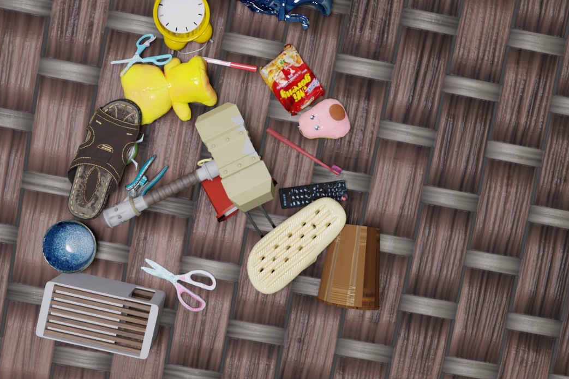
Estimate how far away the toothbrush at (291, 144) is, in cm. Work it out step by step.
Opposite edges: (266, 128), (341, 173)
Physical size across the view ≈ 19.2 cm
Size in pixels = √((341 - 266)² + (173 - 128)²) = 87 px
Focal length ≈ 500 px
Distance = focal length · physical size / size in pixels = 500 · 19.2 / 87 = 110.3 cm
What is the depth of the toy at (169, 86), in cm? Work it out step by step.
Opposite edges: (124, 97), (210, 85)
Physical size across the view ≈ 18.2 cm
Size in pixels = √((210 - 124)² + (97 - 85)²) = 87 px
Distance = focal length · physical size / size in pixels = 500 · 18.2 / 87 = 104.6 cm
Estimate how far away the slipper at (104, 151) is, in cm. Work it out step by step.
Opposite edges: (124, 98), (78, 217)
Physical size across the view ≈ 26.0 cm
Size in pixels = √((124 - 78)² + (217 - 98)²) = 128 px
Distance = focal length · physical size / size in pixels = 500 · 26.0 / 128 = 101.6 cm
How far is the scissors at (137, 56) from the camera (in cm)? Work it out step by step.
Opposite edges: (114, 64), (150, 33)
Physical size across the view ≈ 9.9 cm
Size in pixels = √((150 - 114)² + (64 - 33)²) = 48 px
Distance = focal length · physical size / size in pixels = 500 · 9.9 / 48 = 103.1 cm
